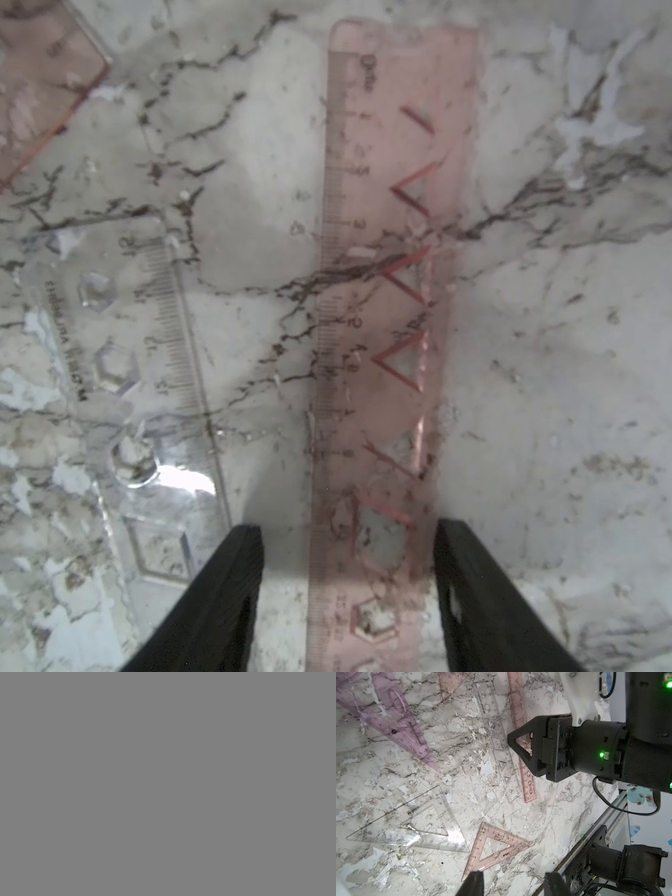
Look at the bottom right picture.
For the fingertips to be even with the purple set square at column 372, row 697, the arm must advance 119 mm.
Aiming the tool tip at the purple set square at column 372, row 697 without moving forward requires 127 mm to the left and 68 mm up.
